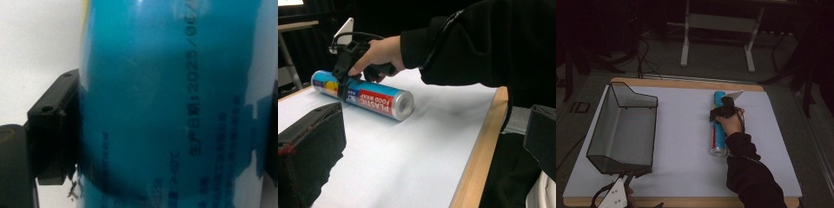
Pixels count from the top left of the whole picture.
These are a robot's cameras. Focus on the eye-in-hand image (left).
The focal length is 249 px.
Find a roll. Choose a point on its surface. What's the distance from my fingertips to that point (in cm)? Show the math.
Where the fingertips would meet: at (158, 89), depth: about 11.2 cm
Roll: at (175, 52), depth: about 5.6 cm
Ahead = object depth - fingertip depth = 5.6 - 11.2 = -5.6 cm
Right of the fingertips: about 0.0 cm
Down from the fingertips: about -1.2 cm
Straight-line distance = sqrt(ahead^2 + right^2 + down^2) = sqrt((-5.6)^2 + 0.0^2 + (-1.2)^2) = 5.7 cm
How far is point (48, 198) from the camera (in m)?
0.128
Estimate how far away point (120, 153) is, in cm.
6.3
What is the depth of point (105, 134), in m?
0.064
